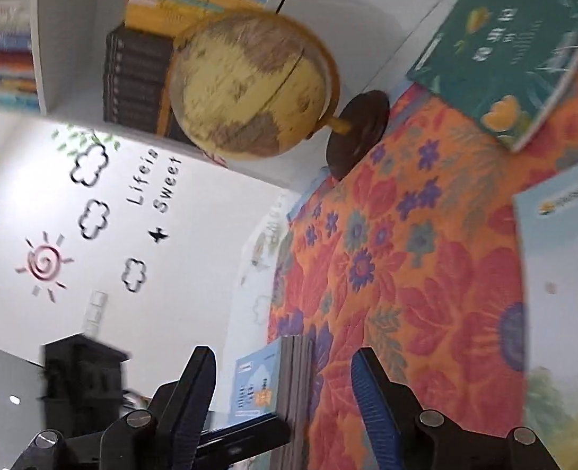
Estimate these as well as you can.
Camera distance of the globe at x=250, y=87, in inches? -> 11.8
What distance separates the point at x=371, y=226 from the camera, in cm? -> 31.5
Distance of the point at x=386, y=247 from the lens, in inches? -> 11.1
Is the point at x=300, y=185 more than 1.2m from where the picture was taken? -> no
